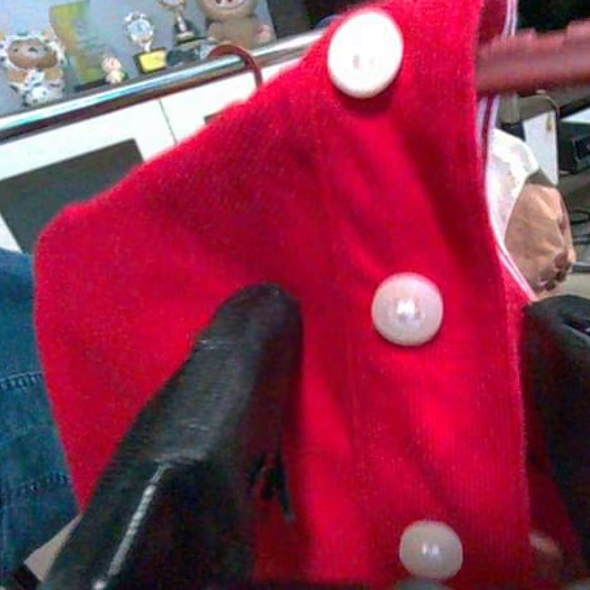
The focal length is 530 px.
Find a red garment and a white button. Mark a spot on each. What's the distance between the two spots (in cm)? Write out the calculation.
Red garment: pixel (319, 191), depth ≈ 8.7 cm
White button: pixel (366, 46), depth ≈ 7.7 cm
Difference across the image ≈ 2.1 cm
Depth difference = 8.7 - 7.7 = 1.0 cm
Distance = √(difference across the image² + depth difference²) = √(2.1² + 1.0²) = 2.3 cm
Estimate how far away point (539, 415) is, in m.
0.09
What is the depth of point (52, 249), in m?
0.11
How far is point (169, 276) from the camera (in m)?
0.10
